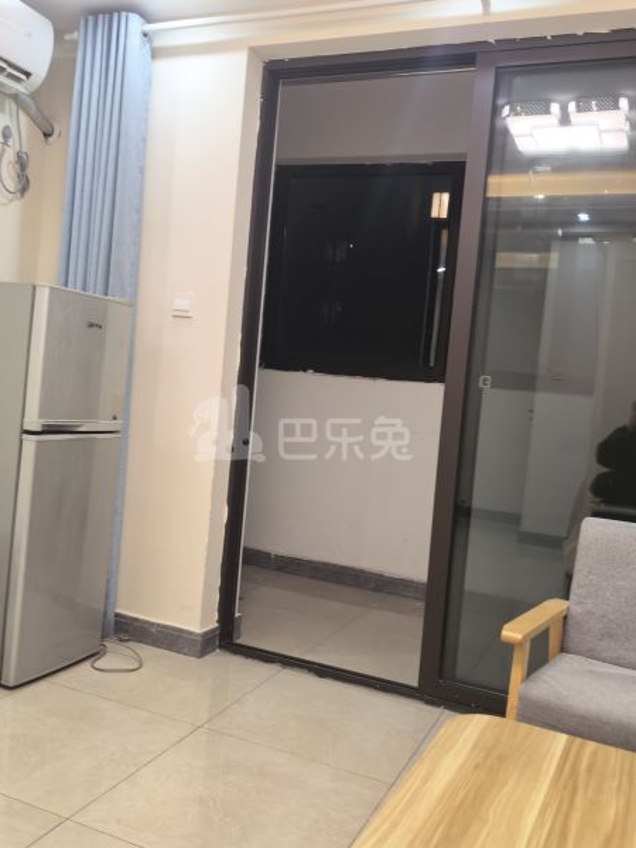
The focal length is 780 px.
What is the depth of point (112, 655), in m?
2.87
